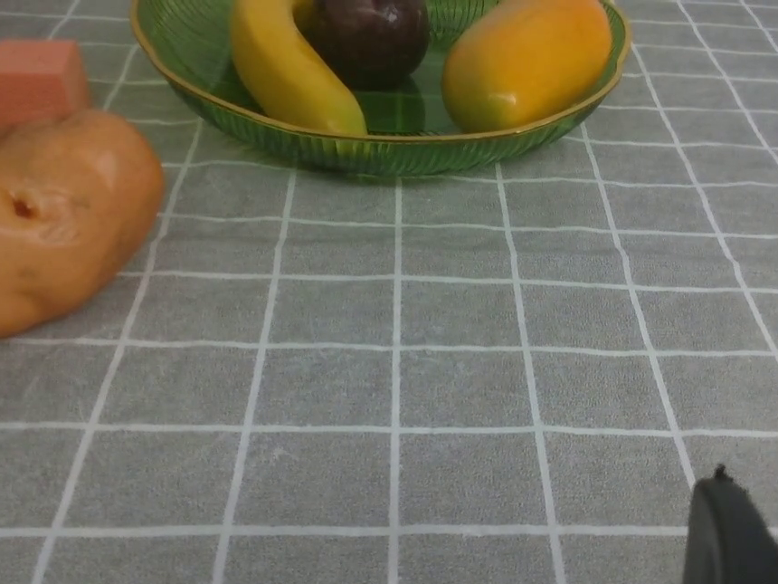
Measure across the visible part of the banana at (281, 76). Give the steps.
Real span ≈ 3.9 cm
Edges: (247, 92), (320, 58)
Apparent span = √((320 − 247)² + (92 − 58)²) = 81 px
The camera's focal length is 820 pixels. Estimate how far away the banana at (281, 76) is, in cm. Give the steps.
Depth = focal length × real span / apparent span = 820 × 3.9 / 81 = 39.5 cm
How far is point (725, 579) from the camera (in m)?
0.088
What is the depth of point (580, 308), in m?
0.327
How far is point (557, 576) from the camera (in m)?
0.242
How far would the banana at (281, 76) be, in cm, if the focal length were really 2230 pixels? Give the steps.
Depth = focal length × real span / apparent span = 2230 × 3.9 / 81 = 107.4 cm
